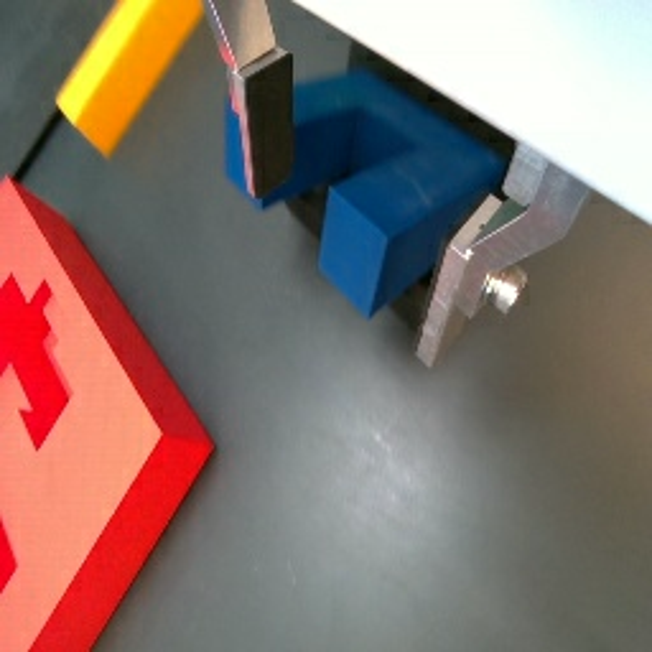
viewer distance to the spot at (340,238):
161 mm
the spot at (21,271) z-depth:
274 mm
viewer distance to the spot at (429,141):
198 mm
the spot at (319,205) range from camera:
213 mm
